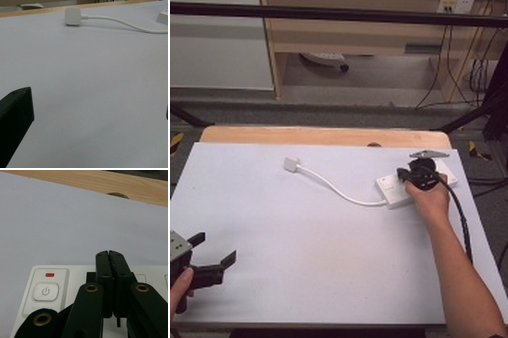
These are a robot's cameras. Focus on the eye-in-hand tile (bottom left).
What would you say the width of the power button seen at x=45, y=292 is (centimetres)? Somewhere near 1.3 centimetres.
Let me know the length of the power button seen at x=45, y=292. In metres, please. My estimate is 0.018 metres.
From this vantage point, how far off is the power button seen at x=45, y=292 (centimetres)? Depth: 11.0 centimetres.
